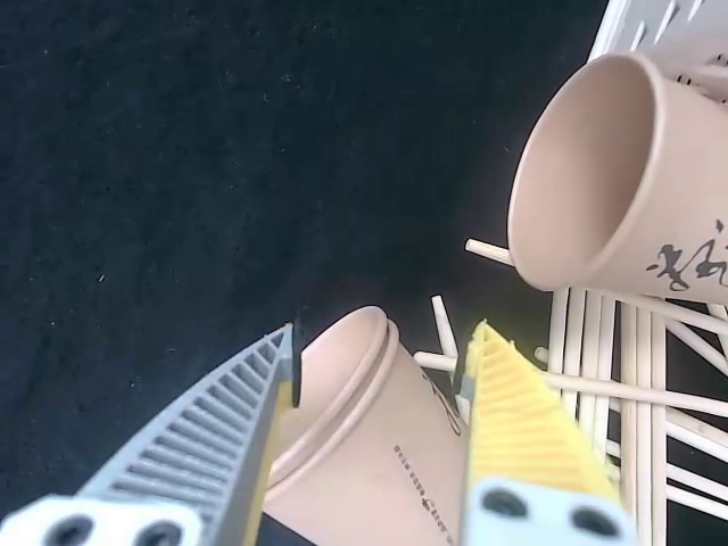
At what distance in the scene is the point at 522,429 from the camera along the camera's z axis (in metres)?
0.095

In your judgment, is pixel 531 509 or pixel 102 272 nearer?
pixel 531 509

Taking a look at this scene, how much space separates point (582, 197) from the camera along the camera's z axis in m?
0.198

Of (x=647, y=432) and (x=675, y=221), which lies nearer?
(x=675, y=221)

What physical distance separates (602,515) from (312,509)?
94mm

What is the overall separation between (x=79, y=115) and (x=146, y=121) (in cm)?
2.8

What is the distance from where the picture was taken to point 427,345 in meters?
0.218

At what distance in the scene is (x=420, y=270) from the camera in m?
0.219

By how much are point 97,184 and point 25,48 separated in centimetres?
6.6

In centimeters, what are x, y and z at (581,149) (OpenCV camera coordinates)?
(8.3, -4.7, 19.5)

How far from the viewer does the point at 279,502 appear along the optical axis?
14.8 cm

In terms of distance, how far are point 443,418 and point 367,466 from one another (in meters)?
0.033

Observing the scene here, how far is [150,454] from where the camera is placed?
0.086 metres

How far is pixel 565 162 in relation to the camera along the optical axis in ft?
0.655

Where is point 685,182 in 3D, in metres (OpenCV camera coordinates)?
(0.086, -0.024, 0.138)

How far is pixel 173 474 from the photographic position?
0.082 metres

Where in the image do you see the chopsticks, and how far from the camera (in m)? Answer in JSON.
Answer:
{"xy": [619, 364], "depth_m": 0.219}
